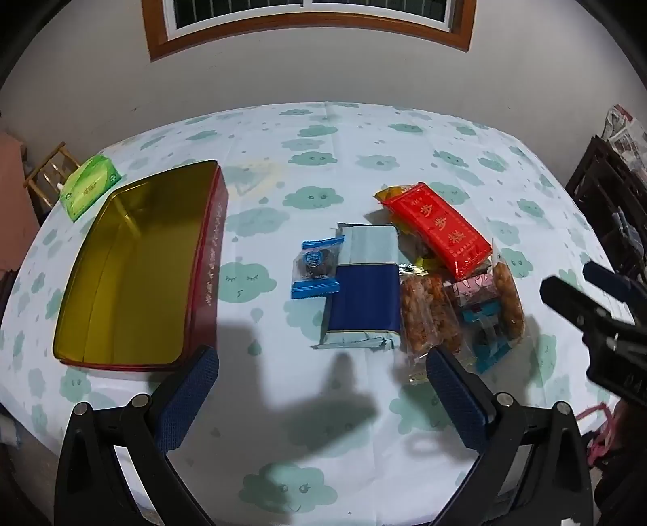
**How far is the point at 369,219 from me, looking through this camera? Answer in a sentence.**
Looking through the camera, the point at 369,219 is about 26.7 cm away.

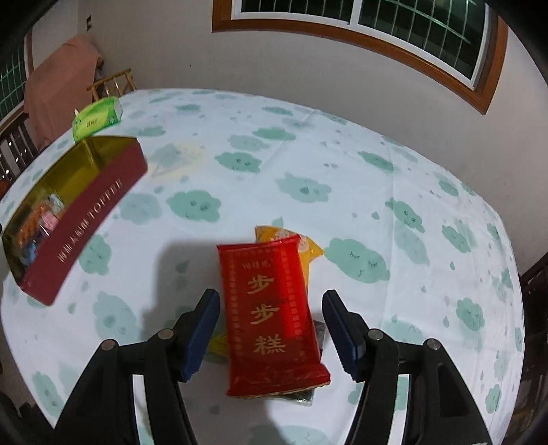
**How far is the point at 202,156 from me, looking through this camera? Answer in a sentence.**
Looking through the camera, the point at 202,156 is about 27.0 cm away.

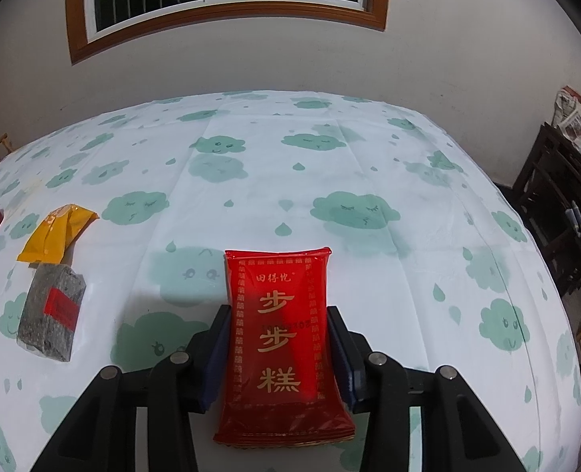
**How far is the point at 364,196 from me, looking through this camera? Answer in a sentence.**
Looking through the camera, the point at 364,196 is about 20.5 cm away.

